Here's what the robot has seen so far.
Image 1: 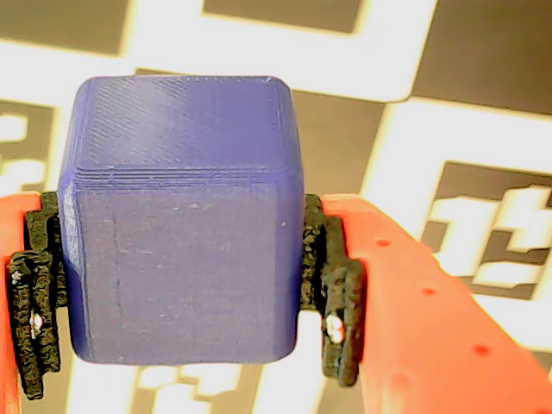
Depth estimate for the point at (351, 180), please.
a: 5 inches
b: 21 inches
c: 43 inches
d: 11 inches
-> a
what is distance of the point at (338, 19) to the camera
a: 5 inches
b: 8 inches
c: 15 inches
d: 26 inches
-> a
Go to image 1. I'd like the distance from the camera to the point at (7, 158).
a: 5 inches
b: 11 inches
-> a
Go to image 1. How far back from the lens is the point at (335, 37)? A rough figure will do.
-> 5 inches
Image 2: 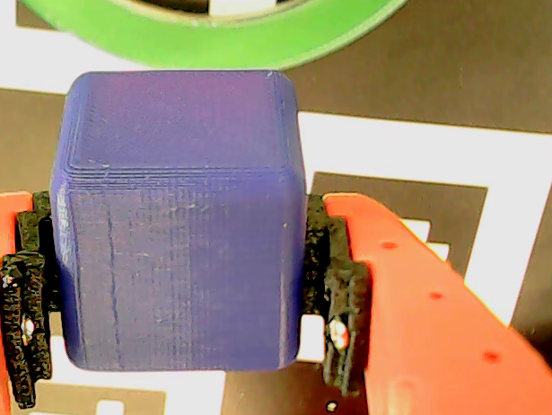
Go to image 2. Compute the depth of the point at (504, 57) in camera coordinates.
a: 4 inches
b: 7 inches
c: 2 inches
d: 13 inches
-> a
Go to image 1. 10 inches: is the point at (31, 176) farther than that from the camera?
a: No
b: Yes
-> a
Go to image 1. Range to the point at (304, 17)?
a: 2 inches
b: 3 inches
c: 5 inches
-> c
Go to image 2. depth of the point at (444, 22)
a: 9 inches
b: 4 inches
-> b
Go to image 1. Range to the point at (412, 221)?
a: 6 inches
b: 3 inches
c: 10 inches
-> a
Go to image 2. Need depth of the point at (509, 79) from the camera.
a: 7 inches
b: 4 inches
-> b
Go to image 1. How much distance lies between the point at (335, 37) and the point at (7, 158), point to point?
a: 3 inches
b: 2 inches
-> a
